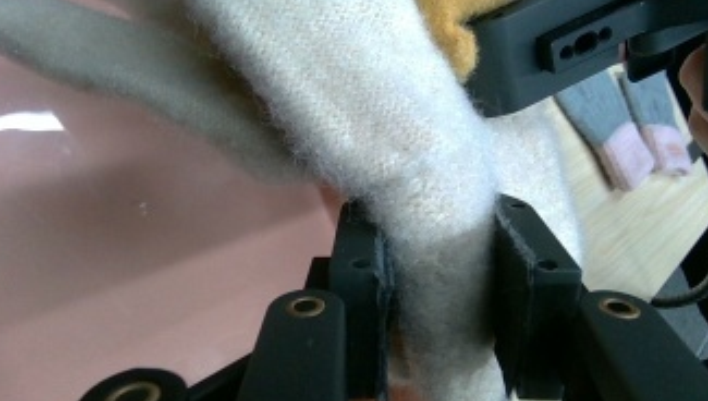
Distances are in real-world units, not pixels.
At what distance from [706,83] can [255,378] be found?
0.164m

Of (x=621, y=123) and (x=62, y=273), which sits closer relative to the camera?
(x=62, y=273)

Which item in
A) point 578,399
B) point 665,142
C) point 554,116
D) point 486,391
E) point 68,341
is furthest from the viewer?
point 665,142

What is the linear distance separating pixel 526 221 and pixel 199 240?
174 millimetres

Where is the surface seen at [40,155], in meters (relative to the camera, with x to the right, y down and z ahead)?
(-0.125, -0.018, 0.198)

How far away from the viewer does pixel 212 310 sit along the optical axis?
0.716 feet

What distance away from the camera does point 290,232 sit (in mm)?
246

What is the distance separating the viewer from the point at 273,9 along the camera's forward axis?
8.1 cm

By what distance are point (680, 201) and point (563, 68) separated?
511mm

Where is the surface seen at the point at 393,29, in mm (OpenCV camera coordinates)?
(8, -33, 91)

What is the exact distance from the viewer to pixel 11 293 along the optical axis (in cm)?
18.3

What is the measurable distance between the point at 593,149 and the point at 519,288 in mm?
412

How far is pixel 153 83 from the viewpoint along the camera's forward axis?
3.25 inches

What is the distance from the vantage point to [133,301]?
0.203 m

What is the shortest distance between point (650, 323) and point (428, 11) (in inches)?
2.96

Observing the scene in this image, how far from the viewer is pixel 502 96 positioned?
0.109m

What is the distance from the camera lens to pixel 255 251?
0.235m

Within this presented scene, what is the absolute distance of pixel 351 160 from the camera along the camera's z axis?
7.8 centimetres

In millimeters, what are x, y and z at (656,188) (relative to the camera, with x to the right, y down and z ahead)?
(325, -13, 479)

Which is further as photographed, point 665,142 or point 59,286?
point 665,142

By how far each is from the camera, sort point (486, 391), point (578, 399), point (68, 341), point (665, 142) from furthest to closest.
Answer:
1. point (665, 142)
2. point (68, 341)
3. point (486, 391)
4. point (578, 399)

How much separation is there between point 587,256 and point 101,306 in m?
0.348

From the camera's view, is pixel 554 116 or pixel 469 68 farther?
pixel 554 116
